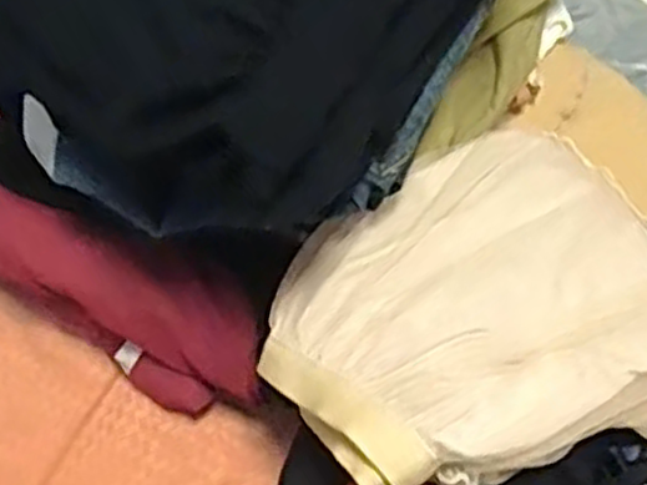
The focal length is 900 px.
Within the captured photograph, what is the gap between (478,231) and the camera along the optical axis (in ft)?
1.90

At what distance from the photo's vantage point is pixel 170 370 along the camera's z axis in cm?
69.1

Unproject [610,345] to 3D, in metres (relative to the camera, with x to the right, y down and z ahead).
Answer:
(0.165, 0.060, 0.520)

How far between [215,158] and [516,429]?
22.1cm

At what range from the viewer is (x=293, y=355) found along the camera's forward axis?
0.56m

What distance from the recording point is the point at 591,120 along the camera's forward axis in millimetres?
721

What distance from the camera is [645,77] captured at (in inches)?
31.84

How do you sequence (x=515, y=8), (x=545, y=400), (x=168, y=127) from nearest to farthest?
(x=168, y=127)
(x=545, y=400)
(x=515, y=8)

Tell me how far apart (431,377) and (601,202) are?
186mm

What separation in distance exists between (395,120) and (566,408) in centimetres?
19.0

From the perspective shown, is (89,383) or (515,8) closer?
(515,8)

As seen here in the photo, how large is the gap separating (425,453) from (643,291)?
183 mm

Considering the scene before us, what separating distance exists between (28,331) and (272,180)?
0.39 meters

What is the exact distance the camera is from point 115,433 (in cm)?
72.7

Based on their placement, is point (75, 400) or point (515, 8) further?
point (75, 400)

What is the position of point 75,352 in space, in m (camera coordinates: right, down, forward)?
(-0.205, 0.091, 0.743)

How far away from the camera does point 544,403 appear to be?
0.50m

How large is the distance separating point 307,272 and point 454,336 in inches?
4.39

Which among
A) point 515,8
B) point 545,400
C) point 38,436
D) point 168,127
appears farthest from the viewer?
point 38,436

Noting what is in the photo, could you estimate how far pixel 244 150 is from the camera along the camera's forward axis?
0.45 meters

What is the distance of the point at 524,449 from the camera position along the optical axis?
49.8cm

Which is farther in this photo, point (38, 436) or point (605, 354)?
point (38, 436)

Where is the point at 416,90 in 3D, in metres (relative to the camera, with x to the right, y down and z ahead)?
(0.054, -0.087, 0.525)
